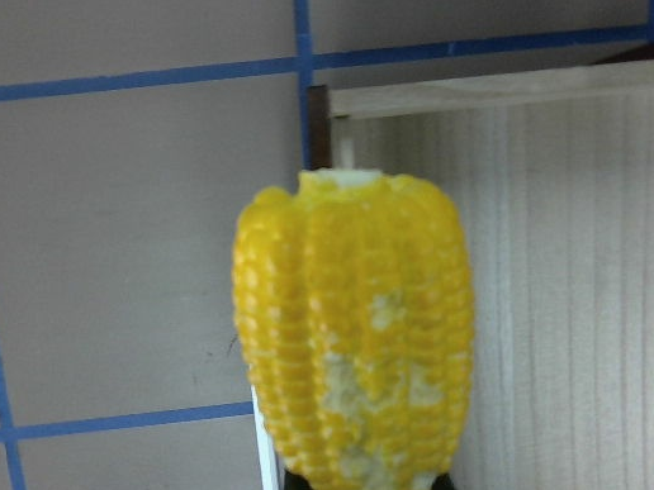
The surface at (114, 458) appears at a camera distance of 0.416 meters.
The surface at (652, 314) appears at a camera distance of 0.387 meters.
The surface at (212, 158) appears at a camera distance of 0.388 meters.
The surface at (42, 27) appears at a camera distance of 0.371 meters.
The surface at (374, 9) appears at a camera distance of 0.382 meters.
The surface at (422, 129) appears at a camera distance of 0.381 meters.
